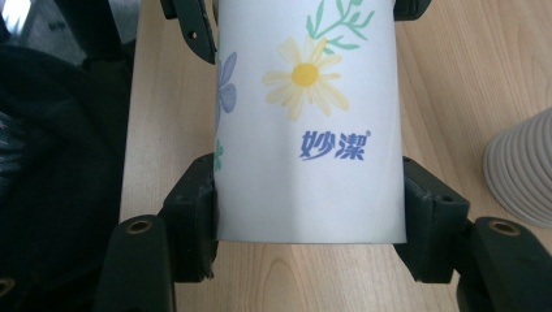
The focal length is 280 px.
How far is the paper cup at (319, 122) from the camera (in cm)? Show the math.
True span ≈ 4.6 cm
Opposite edges: (216, 122), (400, 122)
Span in the image = 400 − 216 = 184 px
Depth = focal length × true span / span in the image = 280 × 4.6 / 184 = 7.0 cm
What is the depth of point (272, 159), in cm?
6.6
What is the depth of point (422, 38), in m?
0.243
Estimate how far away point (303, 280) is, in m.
0.172
